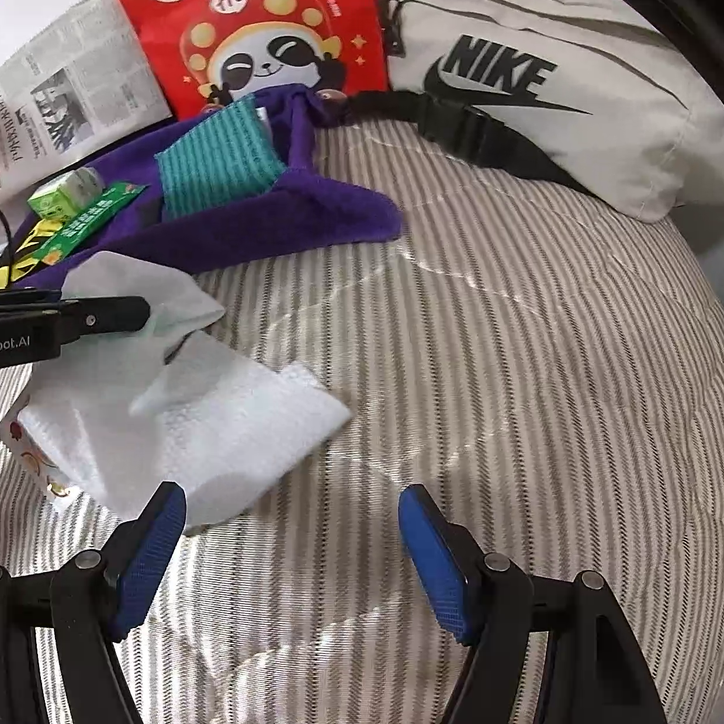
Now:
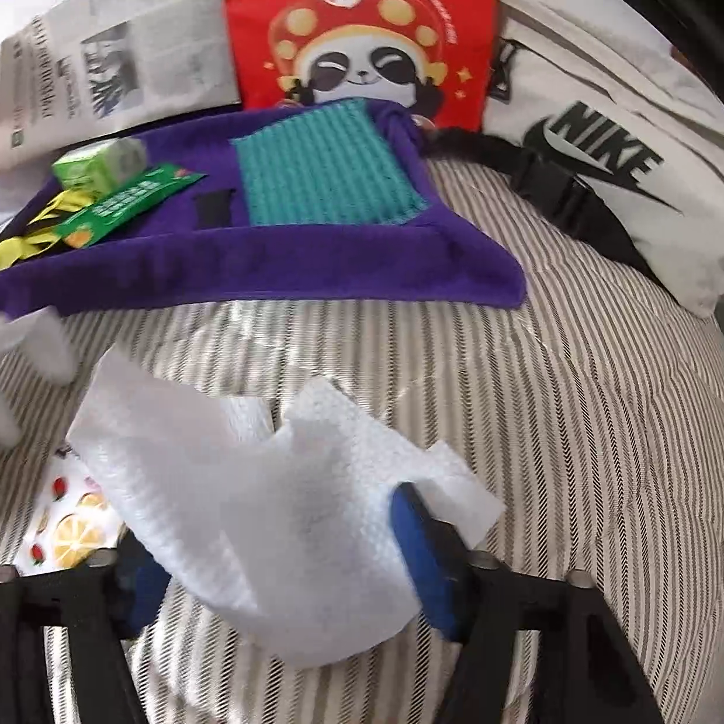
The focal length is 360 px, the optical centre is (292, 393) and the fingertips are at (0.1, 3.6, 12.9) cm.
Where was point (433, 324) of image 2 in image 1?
[306, 268]
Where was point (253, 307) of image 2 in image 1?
[175, 284]
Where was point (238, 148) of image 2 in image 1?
[159, 161]
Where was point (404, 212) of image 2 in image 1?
[271, 183]
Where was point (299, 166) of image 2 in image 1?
[199, 167]
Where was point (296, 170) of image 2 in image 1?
[196, 171]
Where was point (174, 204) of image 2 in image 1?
[122, 216]
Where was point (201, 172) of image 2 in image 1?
[143, 184]
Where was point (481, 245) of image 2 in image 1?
[339, 193]
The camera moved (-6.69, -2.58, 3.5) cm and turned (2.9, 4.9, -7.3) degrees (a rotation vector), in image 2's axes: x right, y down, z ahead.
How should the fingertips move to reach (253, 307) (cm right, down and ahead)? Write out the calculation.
Match in image 1: (175, 284)
Lens distortion: too large to triangulate
Depth ~ 17.3 cm
Right of the camera ~ -1.9 cm
Down from the camera ~ -4.3 cm
From the fingertips = (right, down, depth) - fingertips = (-1.9, -4.3, 17.3) - (0.1, 3.6, 12.9) = (-2.0, -7.9, 4.4) cm
Between the fingers? no
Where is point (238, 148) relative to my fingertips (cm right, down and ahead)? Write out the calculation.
Match in image 1: (159, 161)
Lens distortion: too large to triangulate
Depth ~ 19.1 cm
Right of the camera ~ -3.5 cm
Down from the camera ~ -15.8 cm
From the fingertips = (right, down, depth) - fingertips = (-3.5, -15.8, 19.1) - (0.1, 3.6, 12.9) = (-3.6, -19.4, 6.2) cm
Between the fingers? no
